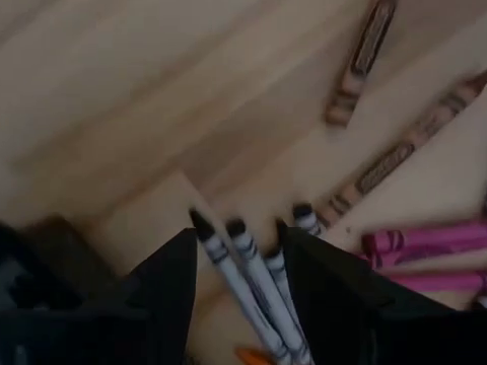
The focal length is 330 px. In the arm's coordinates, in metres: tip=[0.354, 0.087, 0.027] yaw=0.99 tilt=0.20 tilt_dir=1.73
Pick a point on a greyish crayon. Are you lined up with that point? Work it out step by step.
Greyish crayon: pixel (215, 247)
Where the gripper would land: (228, 216)
Gap right in the image ≈ -0.006 m
Gap up in the image ≈ -0.013 m
Image right, in the arm's axes = (cos(yaw), sin(yaw)) = (cos(0.99), sin(0.99)) = (0.549, 0.836)
Image up, in the arm's axes = (-sin(yaw), cos(yaw)) = (-0.836, 0.549)
Move = gap right × image right + gap up × image up = -0.006 × (0.549, 0.836) + (-0.013) × (-0.836, 0.549) = (0.008, -0.012) m
Target = tip + move = (0.354, 0.087) + (0.008, -0.012) = (0.362, 0.075) m
Distance to move = √(0.008² + (-0.012)²) = 0.014 m
Lined up (within 0.02 m)? 0.014 < 0.02, so yes
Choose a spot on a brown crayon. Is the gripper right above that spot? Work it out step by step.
Brown crayon: pixel (440, 115)
Where the gripper would land: (228, 216)
Gap right in the image ≈ 0.089 m
Gap up in the image ≈ 0.042 m
Image right, in the arm's axes = (cos(yaw), sin(yaw)) = (cos(0.99), sin(0.99)) = (0.549, 0.836)
Image up, in the arm's axes = (-sin(yaw), cos(yaw)) = (-0.836, 0.549)
Move = gap right × image right + gap up × image up = 0.089 × (0.549, 0.836) + 0.042 × (-0.836, 0.549) = (0.014, 0.097) m
Target = tip + move = (0.354, 0.087) + (0.014, 0.097) = (0.368, 0.184) m
Distance to move = √(0.014² + 0.097²) = 0.098 m
Lined up (within 0.02 m)? 0.098 ≥ 0.02, so no
